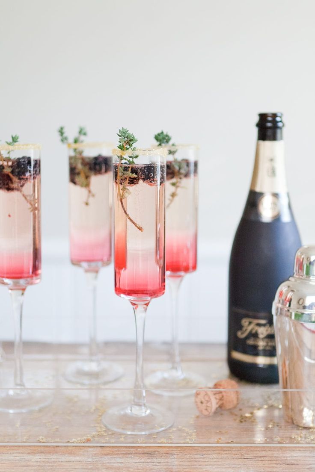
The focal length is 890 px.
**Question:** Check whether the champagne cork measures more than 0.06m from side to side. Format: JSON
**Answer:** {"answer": false}

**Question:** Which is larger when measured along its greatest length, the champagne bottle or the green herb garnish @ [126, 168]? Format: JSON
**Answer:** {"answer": "champagne bottle"}

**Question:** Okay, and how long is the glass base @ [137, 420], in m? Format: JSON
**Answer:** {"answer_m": 0.069}

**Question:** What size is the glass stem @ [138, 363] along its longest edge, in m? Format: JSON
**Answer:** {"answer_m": 0.106}

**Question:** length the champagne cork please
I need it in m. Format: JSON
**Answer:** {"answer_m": 0.045}

